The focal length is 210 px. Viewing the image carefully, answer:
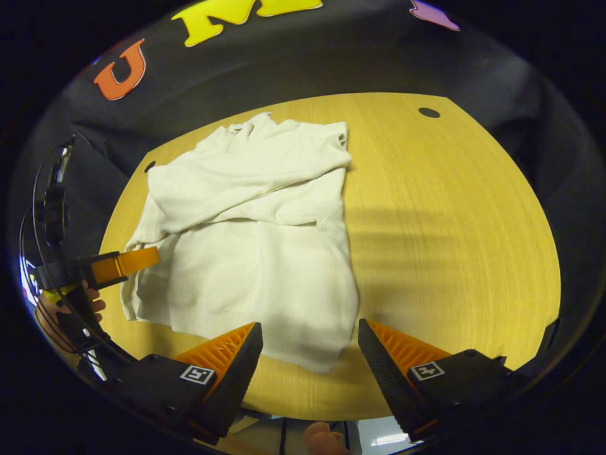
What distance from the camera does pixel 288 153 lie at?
349 mm

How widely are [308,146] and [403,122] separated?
0.229 meters

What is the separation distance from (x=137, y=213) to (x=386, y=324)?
2.080ft

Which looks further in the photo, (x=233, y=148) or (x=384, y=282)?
(x=233, y=148)

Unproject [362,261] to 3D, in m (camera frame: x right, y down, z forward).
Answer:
(0.071, 0.046, 0.235)

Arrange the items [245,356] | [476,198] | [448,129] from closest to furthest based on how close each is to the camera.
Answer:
[245,356]
[476,198]
[448,129]

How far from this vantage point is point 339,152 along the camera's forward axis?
11.81 inches

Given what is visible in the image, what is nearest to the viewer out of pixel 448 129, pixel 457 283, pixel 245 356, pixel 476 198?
pixel 245 356

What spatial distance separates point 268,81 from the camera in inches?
16.95

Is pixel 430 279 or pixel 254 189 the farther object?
pixel 254 189

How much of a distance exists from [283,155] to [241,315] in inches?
12.03

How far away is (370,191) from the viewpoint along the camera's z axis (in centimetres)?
28.1

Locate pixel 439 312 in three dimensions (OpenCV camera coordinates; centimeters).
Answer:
(15.8, 11.2, 17.8)

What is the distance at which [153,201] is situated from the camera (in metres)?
0.392

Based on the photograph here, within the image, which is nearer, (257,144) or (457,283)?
(457,283)

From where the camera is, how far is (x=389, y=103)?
397 millimetres

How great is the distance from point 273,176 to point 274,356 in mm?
279

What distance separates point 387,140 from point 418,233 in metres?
0.218

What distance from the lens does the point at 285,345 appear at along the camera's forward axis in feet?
0.640

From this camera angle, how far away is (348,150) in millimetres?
334

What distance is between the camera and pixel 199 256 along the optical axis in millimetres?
280

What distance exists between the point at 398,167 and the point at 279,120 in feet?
1.101

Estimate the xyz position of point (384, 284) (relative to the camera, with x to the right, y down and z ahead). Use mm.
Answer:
(95, 74, 214)
